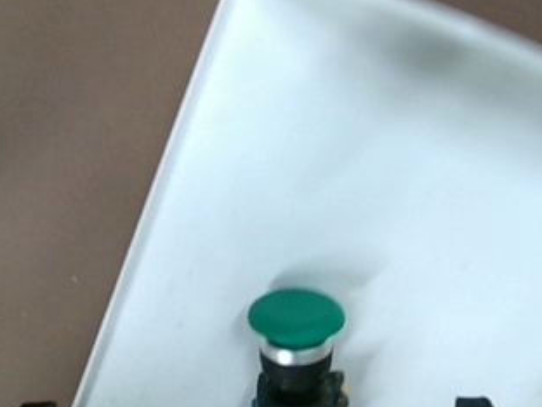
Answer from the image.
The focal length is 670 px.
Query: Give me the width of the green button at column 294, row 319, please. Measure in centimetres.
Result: roughly 3.7 centimetres
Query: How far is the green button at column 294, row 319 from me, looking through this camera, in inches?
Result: roughly 10.3 inches
